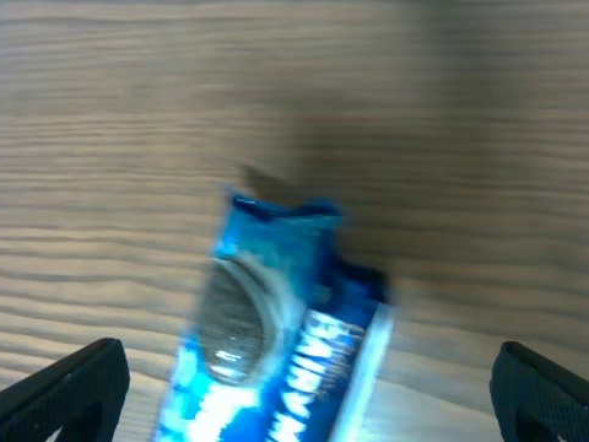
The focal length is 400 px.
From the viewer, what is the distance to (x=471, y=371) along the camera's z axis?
0.554ft

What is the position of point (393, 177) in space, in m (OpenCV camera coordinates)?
(0.046, -0.020, 0.183)

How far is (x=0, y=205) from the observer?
0.222 metres

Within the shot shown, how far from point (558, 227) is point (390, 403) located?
10.6 centimetres

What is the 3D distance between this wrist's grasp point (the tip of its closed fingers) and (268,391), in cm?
6.3

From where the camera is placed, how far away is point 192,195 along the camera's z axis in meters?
0.201

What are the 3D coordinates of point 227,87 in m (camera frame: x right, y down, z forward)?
(-0.034, -0.068, 0.204)

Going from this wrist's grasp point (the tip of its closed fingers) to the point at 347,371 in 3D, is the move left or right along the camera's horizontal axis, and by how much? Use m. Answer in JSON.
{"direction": "right", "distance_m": 0.019}

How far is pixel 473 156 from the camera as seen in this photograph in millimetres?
178

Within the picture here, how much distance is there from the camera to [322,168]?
0.190 meters

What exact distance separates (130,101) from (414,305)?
0.177m

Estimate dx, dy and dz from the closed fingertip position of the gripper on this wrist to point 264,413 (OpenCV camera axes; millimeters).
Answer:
(-13, 38, 54)

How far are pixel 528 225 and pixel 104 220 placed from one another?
0.670 feet

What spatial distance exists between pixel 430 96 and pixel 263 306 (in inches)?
4.83

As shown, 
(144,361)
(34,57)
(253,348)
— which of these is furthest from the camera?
(34,57)

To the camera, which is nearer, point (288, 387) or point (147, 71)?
point (288, 387)

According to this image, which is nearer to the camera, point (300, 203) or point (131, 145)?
point (300, 203)

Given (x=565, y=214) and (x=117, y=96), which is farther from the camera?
(x=117, y=96)

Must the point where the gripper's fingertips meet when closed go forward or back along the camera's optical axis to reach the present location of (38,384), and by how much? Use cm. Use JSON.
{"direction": "back", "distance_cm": 2.5}

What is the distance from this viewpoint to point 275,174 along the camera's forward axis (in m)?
0.194

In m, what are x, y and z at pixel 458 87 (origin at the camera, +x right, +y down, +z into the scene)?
(0.076, -0.062, 0.182)

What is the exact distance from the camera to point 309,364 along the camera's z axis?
15.5 cm

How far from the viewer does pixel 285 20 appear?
0.202m

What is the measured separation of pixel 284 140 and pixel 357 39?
6.1cm

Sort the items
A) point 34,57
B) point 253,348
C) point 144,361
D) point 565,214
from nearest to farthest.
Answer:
point 253,348
point 565,214
point 144,361
point 34,57

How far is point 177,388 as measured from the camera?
0.156m

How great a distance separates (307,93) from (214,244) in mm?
87
